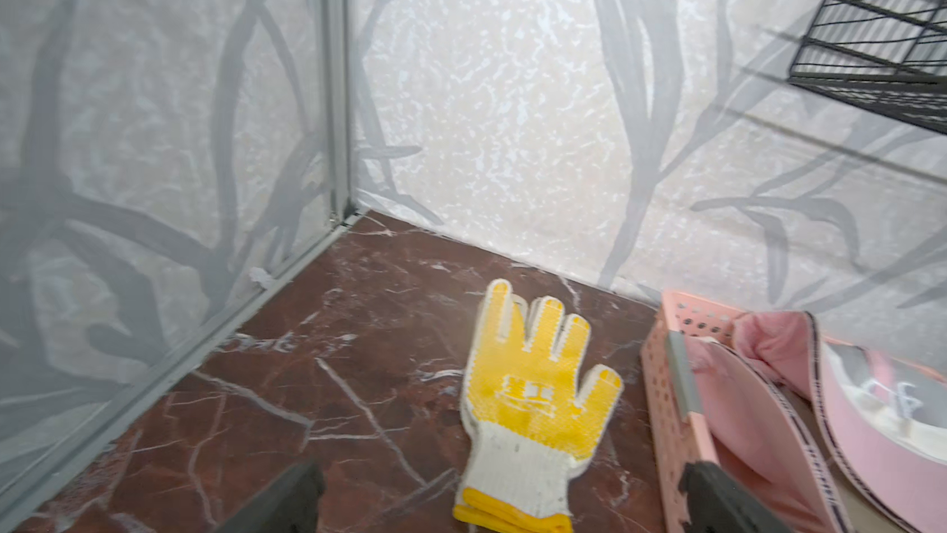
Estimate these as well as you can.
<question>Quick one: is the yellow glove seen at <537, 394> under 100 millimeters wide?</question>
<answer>no</answer>
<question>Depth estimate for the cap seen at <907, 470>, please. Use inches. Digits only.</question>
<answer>10.5</answer>
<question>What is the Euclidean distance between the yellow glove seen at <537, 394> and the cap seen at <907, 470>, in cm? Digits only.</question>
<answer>26.5</answer>
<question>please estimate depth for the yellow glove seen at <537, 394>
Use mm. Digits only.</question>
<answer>332</answer>
